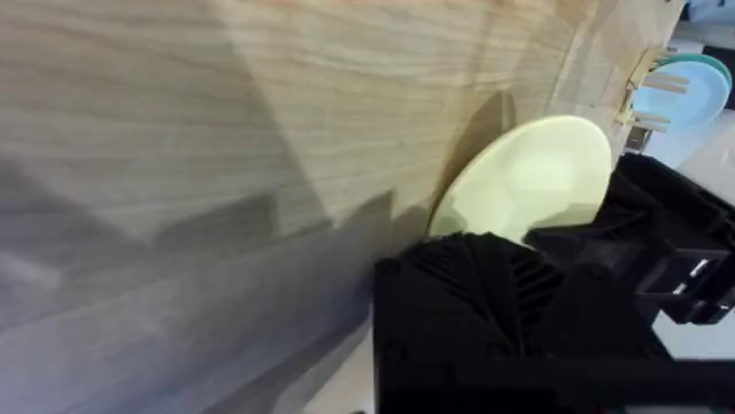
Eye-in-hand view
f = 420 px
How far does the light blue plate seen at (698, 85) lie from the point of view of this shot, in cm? about 59.7 centimetres
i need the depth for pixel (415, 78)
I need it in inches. about 5.4 inches
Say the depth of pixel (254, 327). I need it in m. about 0.117 metres
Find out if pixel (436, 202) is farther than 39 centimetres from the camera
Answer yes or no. no
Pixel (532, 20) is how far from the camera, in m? about 0.203 metres
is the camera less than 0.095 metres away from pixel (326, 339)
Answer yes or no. no
